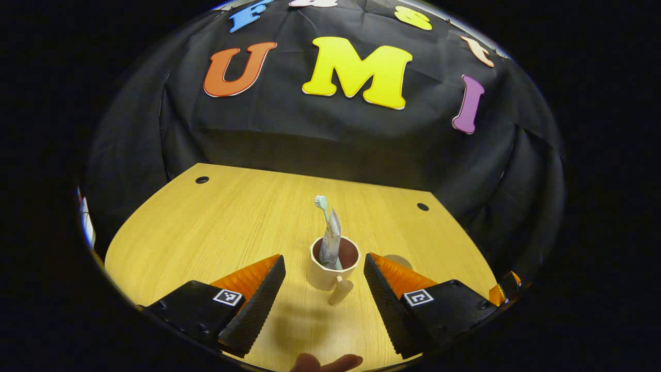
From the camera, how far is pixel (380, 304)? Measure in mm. I'd estimate 84 mm.
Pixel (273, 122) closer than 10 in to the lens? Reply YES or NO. NO
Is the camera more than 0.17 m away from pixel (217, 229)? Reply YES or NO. YES
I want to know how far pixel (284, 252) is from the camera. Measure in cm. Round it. It's roughly 31 cm from the lens.
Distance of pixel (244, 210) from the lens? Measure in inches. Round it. It's roughly 15 in from the lens.
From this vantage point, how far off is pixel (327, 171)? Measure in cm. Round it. The depth is 63 cm.
